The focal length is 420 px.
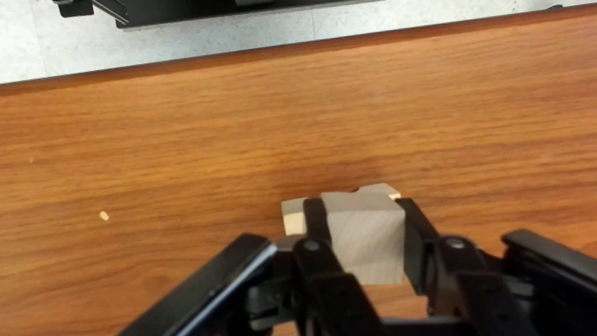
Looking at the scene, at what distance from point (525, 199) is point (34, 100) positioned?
281 mm

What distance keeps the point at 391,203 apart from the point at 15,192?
20.4 centimetres

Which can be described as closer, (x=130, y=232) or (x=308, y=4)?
(x=130, y=232)

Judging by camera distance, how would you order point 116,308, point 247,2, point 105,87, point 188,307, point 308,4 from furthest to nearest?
point 308,4 > point 247,2 > point 116,308 > point 105,87 > point 188,307

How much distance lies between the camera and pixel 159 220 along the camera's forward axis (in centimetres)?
23.7

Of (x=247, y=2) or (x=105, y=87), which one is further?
(x=247, y=2)

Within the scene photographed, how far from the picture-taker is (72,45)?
95.5 centimetres

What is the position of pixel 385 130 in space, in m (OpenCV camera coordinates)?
(0.049, -0.021, 0.235)

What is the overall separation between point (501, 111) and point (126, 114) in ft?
0.681

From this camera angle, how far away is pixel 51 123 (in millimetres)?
225

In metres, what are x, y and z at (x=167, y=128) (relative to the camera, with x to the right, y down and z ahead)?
(-0.072, -0.022, 0.228)

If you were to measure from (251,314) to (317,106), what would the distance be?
0.140 m

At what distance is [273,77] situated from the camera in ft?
0.744

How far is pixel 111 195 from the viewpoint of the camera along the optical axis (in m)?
0.233

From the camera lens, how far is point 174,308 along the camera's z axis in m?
0.096

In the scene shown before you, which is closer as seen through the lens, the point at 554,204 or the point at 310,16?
the point at 554,204

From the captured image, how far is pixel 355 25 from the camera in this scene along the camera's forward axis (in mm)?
990

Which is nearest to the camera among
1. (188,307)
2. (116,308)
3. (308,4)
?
(188,307)

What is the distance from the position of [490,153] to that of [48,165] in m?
0.248

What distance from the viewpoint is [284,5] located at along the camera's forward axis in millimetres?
914

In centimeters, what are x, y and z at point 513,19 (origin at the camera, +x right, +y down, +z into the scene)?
(11.7, -8.1, 23.1)

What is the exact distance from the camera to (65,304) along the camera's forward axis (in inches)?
9.56

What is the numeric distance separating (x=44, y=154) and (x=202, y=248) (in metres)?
0.100
